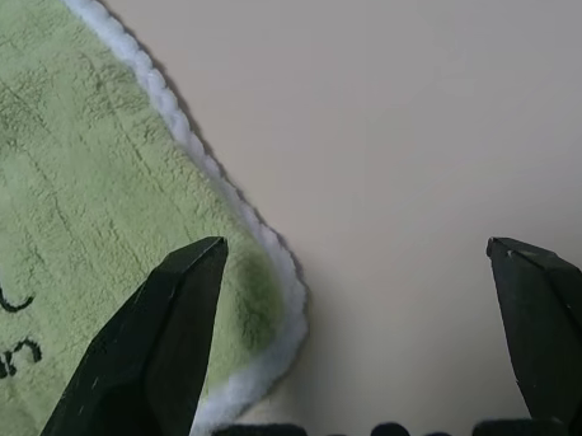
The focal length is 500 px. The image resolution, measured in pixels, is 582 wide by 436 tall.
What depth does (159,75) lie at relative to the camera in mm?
171

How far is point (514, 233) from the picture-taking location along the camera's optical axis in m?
0.14

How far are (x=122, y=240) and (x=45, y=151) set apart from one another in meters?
0.05

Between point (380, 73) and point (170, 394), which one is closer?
point (170, 394)

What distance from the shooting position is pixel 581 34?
150 millimetres

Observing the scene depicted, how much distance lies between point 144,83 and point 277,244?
7.6 centimetres

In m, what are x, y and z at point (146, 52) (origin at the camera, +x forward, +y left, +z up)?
(0.179, 0.051, 0.059)

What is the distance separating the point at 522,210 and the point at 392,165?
3.8cm

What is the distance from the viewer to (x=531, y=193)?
138 millimetres

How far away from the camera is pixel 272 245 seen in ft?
0.48

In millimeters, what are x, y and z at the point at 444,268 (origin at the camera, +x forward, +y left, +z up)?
(136, -42, -14)

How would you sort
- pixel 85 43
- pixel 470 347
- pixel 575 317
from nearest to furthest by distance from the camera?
1. pixel 575 317
2. pixel 470 347
3. pixel 85 43

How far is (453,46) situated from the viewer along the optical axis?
0.16 meters

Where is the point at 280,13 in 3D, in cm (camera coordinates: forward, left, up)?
(17.2, 0.4, 7.0)

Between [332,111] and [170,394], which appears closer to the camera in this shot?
[170,394]

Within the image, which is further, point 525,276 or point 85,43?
point 85,43

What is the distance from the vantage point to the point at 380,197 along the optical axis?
0.15m

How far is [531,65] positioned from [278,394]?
0.12 m

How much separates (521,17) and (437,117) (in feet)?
0.14

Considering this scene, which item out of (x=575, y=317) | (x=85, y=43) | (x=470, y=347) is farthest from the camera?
(x=85, y=43)

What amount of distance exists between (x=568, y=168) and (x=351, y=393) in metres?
0.09

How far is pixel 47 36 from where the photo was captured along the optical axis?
184 mm

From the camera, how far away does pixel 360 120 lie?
154mm
